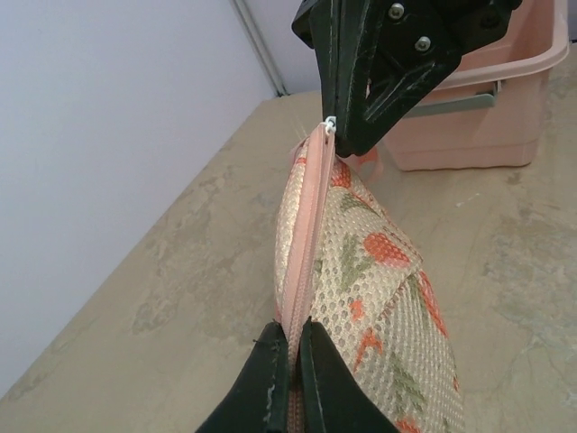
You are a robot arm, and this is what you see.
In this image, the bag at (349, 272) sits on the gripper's right.
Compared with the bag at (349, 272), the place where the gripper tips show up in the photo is lower.
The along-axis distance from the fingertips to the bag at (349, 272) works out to 2.1 cm.
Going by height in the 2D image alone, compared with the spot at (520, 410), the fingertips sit higher.
